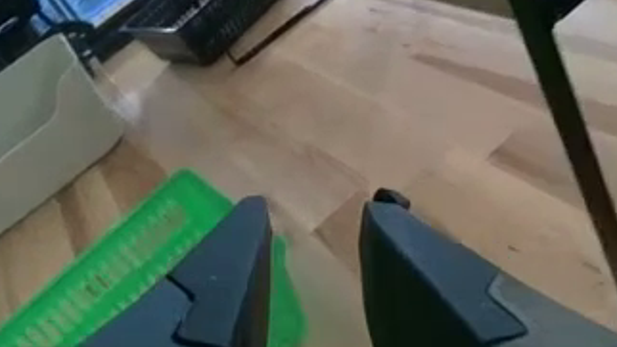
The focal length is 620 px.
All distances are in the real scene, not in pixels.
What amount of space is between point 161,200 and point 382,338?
0.270m

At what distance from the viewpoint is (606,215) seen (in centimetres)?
20.5

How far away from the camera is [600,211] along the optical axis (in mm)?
204

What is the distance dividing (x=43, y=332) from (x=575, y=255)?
265 millimetres

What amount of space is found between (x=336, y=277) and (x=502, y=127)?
12.2cm

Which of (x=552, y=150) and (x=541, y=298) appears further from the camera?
(x=552, y=150)

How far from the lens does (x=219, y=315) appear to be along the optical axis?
6.6 cm

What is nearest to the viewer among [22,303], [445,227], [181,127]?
[445,227]

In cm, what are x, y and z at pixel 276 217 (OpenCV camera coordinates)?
(-2.0, 2.6, 37.9)

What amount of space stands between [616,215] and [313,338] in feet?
0.498

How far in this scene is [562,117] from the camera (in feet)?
0.593

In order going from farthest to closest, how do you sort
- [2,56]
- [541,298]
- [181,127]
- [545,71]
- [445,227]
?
[2,56]
[181,127]
[445,227]
[545,71]
[541,298]

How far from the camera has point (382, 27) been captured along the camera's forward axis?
0.483 m

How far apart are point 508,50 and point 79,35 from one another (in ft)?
1.786

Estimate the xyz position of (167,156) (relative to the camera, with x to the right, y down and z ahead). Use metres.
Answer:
(-0.113, -0.014, 0.491)

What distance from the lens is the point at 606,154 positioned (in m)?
0.305

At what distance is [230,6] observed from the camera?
58.5 centimetres

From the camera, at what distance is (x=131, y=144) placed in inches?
21.10

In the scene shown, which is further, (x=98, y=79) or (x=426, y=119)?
(x=98, y=79)

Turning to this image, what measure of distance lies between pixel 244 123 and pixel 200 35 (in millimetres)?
139

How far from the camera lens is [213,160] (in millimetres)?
458

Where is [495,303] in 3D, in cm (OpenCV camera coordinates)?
(2.0, 1.4, 7.2)

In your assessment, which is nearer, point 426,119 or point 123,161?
point 426,119
